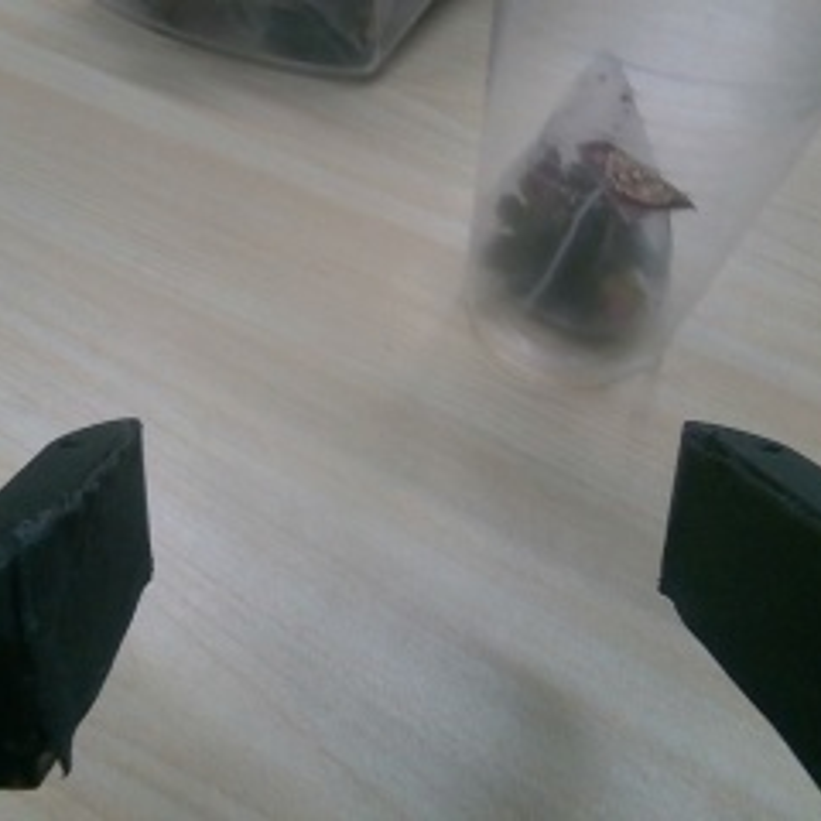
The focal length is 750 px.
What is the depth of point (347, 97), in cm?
23.6
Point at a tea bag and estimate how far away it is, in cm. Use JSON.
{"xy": [576, 251], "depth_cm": 14.8}
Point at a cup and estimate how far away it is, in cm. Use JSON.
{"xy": [658, 100], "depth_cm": 11.8}
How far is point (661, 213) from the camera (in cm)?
13.6
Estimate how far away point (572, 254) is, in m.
0.149
